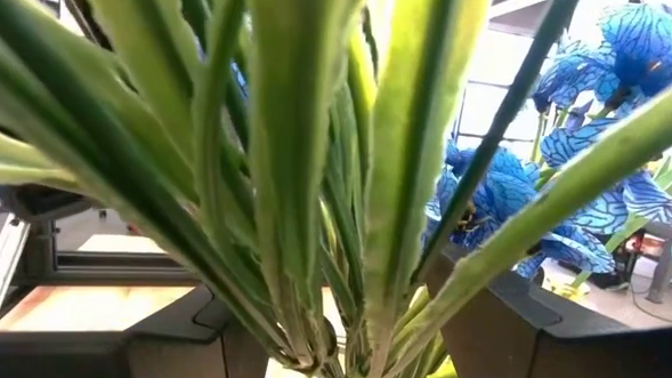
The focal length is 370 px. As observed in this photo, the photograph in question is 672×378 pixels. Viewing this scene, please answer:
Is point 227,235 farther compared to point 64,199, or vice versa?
point 64,199

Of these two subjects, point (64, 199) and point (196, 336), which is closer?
point (196, 336)

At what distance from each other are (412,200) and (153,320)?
49mm

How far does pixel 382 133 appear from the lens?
0.062 metres

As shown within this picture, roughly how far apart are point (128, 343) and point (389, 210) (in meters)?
0.046

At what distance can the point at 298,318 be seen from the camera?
83 millimetres

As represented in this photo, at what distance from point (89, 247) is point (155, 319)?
658 millimetres

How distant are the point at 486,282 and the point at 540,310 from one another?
1.1 centimetres

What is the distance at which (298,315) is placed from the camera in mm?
82

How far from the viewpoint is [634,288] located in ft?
9.011

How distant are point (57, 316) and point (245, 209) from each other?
48.8 centimetres

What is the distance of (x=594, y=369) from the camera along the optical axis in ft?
0.162

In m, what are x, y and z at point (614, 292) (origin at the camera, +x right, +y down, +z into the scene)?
(1.985, 0.742, 2.658)

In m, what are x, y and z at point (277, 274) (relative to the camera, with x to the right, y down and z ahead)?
(-0.012, 0.018, 0.078)

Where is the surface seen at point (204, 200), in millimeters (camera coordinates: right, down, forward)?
(-25, 2, 71)

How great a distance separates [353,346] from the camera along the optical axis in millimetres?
91

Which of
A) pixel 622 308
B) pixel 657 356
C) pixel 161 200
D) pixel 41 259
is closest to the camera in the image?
pixel 657 356

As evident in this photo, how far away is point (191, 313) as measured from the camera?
6.2 cm

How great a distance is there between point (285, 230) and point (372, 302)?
25mm

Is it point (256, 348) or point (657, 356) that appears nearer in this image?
point (657, 356)

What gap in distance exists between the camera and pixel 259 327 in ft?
0.257

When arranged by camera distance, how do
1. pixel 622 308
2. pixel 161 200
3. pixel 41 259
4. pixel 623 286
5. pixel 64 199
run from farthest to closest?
1. pixel 623 286
2. pixel 622 308
3. pixel 41 259
4. pixel 64 199
5. pixel 161 200

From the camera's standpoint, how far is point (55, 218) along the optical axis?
20.2 centimetres
